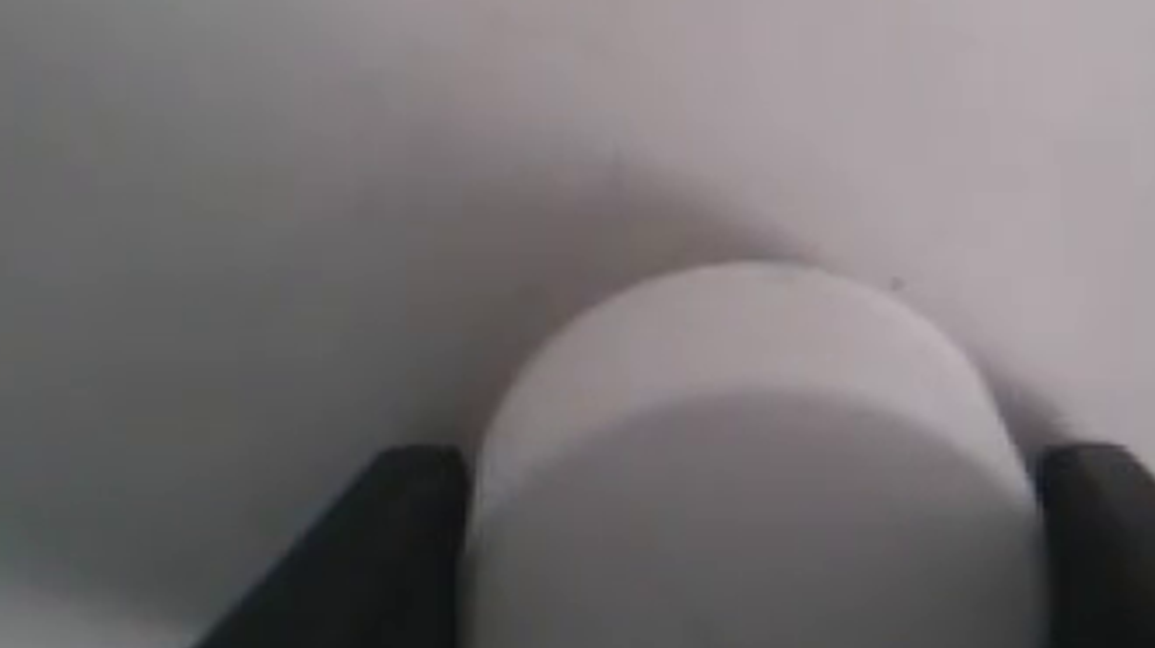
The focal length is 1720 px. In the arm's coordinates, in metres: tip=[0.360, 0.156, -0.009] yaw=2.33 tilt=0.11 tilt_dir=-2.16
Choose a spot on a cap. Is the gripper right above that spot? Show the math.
Cap: at (747, 569)
Going straight down, the gripper lands at: (759, 584)
Gap right in the image ≈ 0.000 m
Gap up in the image ≈ 0.011 m
Image right, in the arm's axes = (cos(yaw), sin(yaw)) = (cos(2.33), sin(2.33)) = (-0.688, 0.725)
Image up, in the arm's axes = (-sin(yaw), cos(yaw)) = (-0.725, -0.688)
Move = gap right · image right + gap up · image up = 0.000 · (-0.688, 0.725) + 0.011 · (-0.725, -0.688) = (-0.008, -0.008) m
Goal = tip + move = (0.360, 0.156) + (-0.008, -0.008) = (0.352, 0.148) m
Length of the move = √((-0.008)² + (-0.008)²) = 0.011 m
Lined up (within 0.02 m)? 0.011 < 0.02, so yes
